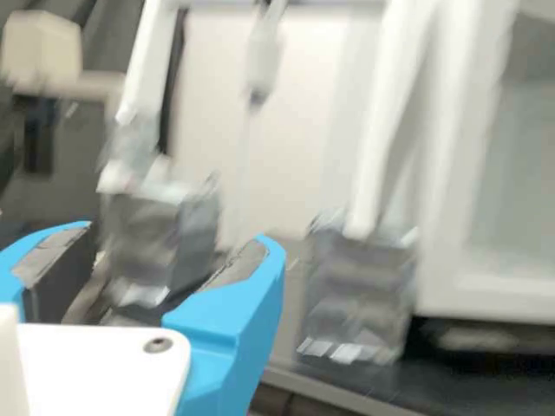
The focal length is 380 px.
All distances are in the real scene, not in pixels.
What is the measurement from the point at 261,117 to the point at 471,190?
0.94 m

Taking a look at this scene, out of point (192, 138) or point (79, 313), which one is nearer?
point (79, 313)

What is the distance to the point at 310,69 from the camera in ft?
3.81

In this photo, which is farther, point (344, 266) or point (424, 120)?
point (424, 120)

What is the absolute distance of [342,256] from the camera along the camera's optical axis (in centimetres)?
33.4

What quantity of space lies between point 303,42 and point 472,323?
1.00 meters

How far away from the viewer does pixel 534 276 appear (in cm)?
45.0

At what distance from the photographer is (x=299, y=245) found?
0.76 meters

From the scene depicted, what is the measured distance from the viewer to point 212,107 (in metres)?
1.27

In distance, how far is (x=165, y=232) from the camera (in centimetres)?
40.3

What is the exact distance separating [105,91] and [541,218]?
588 mm

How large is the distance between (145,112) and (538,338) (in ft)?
1.57

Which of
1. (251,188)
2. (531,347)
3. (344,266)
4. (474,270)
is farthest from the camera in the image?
(251,188)

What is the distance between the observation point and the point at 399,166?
16.27 inches

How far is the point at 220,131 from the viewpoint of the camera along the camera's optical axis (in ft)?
4.17

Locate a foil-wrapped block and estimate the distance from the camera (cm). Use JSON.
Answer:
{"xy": [161, 238], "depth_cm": 40.5}

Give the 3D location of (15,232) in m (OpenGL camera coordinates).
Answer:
(-0.361, -0.034, -0.520)

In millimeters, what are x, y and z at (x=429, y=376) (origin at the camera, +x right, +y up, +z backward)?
(127, -144, -326)
